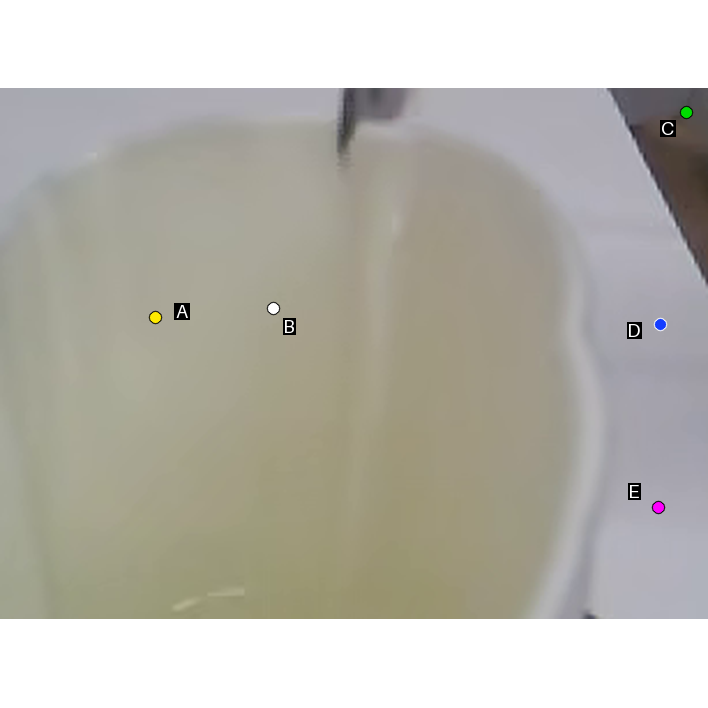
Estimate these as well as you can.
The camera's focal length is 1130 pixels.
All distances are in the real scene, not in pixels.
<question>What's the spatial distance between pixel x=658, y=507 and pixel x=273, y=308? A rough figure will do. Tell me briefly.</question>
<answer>~160 millimetres</answer>
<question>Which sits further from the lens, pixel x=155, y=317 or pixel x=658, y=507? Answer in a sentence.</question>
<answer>Pixel x=658, y=507 is deeper.</answer>
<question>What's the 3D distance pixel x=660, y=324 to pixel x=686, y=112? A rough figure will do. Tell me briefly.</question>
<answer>Just about 1529 millimetres.</answer>
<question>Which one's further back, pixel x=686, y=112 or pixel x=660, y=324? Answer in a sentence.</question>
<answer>Pixel x=686, y=112, it's more distant.</answer>
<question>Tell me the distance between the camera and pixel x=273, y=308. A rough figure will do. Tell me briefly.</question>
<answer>149 millimetres, roughly.</answer>
